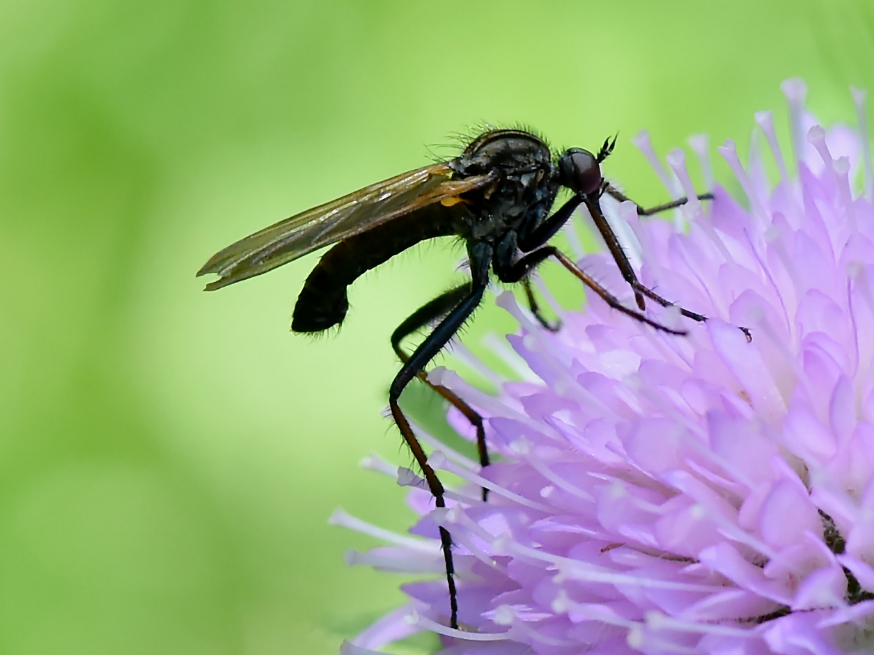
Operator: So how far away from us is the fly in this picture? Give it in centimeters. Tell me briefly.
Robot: Maybe 4.9cm.
